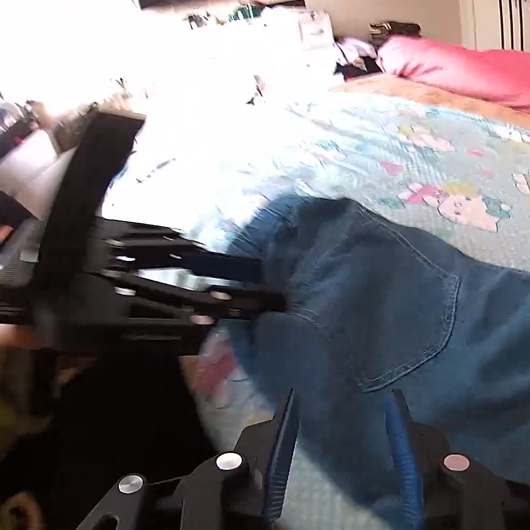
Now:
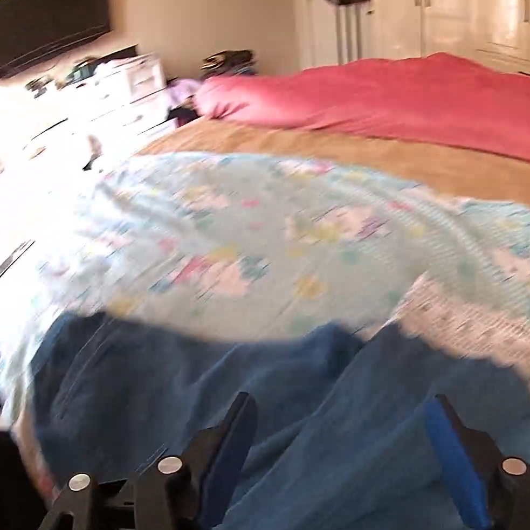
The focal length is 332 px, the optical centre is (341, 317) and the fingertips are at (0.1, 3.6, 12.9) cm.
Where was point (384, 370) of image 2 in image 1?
out of view
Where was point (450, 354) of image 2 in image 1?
out of view
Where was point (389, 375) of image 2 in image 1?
out of view
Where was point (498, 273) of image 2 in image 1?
out of view
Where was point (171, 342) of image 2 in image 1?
[436, 248]
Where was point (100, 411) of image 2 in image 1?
[354, 294]
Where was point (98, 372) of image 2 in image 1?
[352, 256]
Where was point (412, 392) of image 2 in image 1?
out of view
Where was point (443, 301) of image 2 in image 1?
out of view
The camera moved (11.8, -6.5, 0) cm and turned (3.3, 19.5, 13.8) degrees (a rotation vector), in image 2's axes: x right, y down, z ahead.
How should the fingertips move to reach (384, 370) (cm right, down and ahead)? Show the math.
Match in image 1: out of view, so can't triangulate
Estimated depth ≈ 22.7 cm
Right of the camera = (x - centre x) × depth / focal length = (384 - 341) × 22.7 / 332 = 2.9 cm
Down from the camera = (y - centre y) × depth / focal length = (370 - 317) × 22.7 / 332 = 3.6 cm
Offset = (right, down, depth) - fingertips = (2.9, 3.6, 22.7) - (0.1, 3.6, 12.9) = (2.8, 0.0, 9.8) cm
Between the fingers? no
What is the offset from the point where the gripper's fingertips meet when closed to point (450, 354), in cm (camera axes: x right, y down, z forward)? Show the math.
Match in image 1: out of view, so can't triangulate
Estimated depth ≈ 23.4 cm
Right of the camera ≈ 8.0 cm
Down from the camera ≈ 2.7 cm
Offset = (right, down, depth) - fingertips = (8.0, 2.7, 23.4) - (0.1, 3.6, 12.9) = (7.9, -0.9, 10.5) cm
Between the fingers? no
